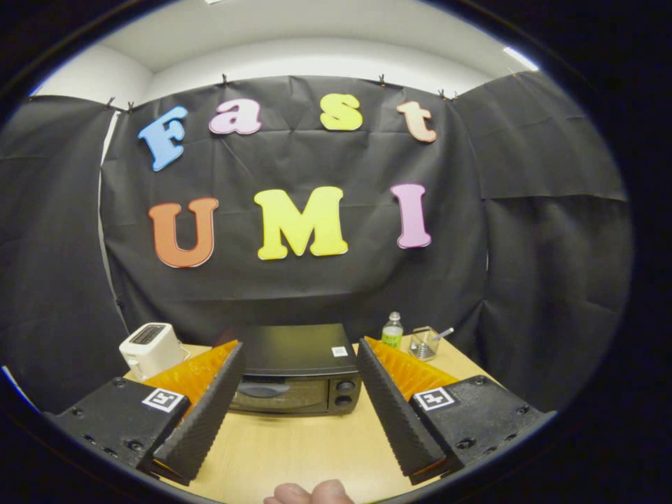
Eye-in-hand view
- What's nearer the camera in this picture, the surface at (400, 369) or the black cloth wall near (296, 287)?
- the surface at (400, 369)
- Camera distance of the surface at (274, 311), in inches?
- 32.1 inches
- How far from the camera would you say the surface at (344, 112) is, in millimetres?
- 812 millimetres
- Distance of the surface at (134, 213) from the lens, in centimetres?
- 65.0 centimetres
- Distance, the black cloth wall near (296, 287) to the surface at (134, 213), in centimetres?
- 79.3 centimetres
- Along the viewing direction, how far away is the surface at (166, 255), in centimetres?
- 71.0 centimetres
